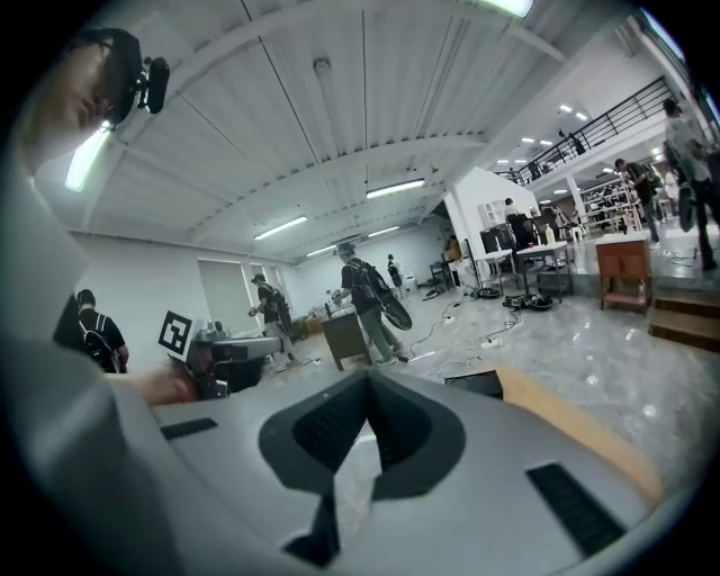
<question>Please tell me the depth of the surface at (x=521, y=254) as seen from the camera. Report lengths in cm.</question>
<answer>Approximately 211.1 centimeters.</answer>
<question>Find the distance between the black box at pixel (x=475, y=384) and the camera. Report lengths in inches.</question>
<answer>Approximately 23.7 inches.</answer>
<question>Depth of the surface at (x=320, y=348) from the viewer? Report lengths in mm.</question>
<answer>Approximately 3248 millimeters.</answer>
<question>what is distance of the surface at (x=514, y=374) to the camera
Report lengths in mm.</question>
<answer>Approximately 599 millimeters.</answer>
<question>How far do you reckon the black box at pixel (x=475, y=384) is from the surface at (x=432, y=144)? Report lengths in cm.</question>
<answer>Approximately 301.8 centimeters.</answer>
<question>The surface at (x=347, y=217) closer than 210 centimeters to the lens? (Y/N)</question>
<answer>N.</answer>
